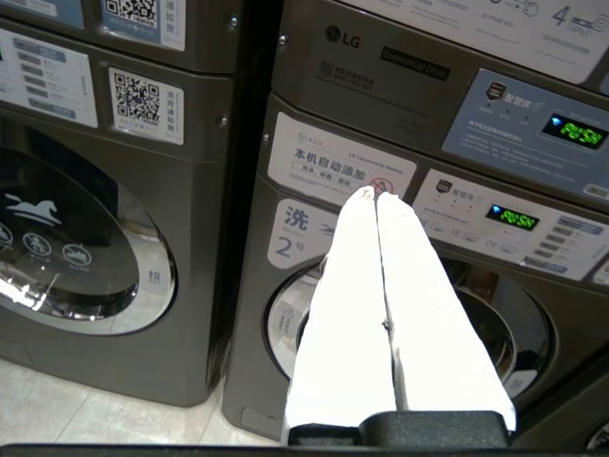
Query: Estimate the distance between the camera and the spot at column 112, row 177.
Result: The camera is 683 millimetres from the spot at column 112, row 177.
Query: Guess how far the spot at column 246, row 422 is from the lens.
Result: The depth is 1155 millimetres.
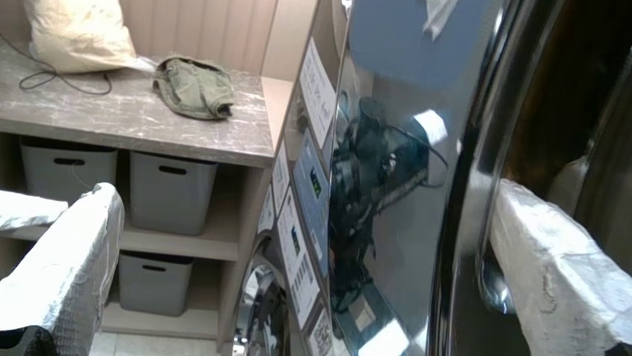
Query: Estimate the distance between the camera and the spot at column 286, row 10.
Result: The camera is 1592 millimetres from the spot at column 286, row 10.
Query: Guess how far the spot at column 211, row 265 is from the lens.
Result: The depth is 2016 millimetres.
